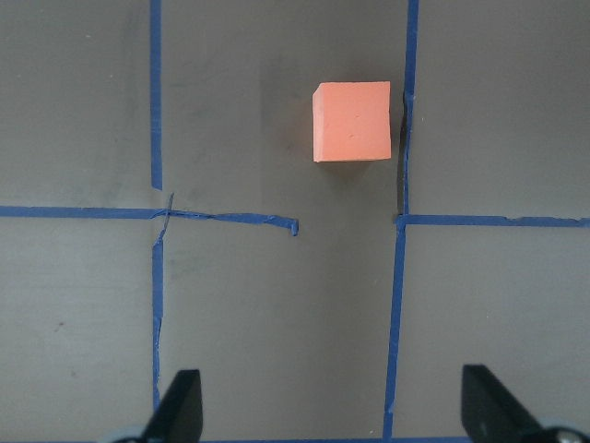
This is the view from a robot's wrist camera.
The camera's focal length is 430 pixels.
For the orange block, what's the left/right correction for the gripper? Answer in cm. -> Close to 3.1 cm right.
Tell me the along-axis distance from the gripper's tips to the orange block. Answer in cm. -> 20.1 cm.
